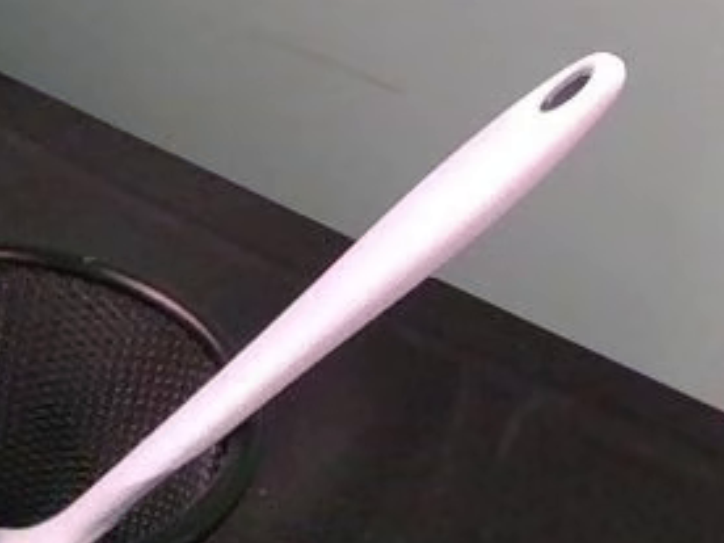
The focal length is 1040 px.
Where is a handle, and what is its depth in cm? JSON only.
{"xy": [468, 192], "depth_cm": 17.4}
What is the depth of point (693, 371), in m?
0.776
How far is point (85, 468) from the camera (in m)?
0.225
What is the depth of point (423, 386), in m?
0.376
